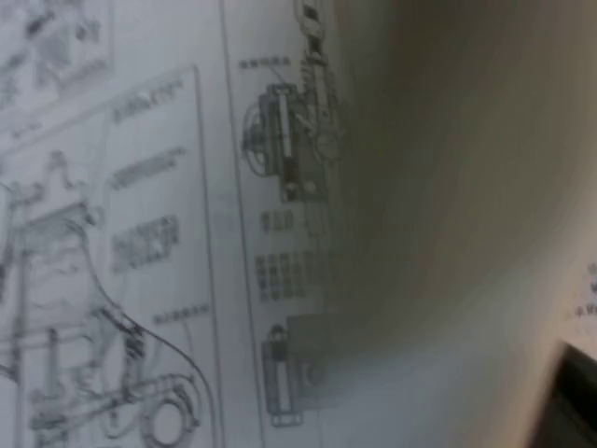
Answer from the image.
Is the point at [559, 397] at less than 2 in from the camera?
No
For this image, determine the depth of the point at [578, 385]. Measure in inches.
3.5 in
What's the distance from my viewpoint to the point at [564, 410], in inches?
3.2 in
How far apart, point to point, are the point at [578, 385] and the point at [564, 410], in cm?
0.9 cm
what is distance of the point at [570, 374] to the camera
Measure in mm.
92 mm
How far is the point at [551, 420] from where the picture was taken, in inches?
3.1 in
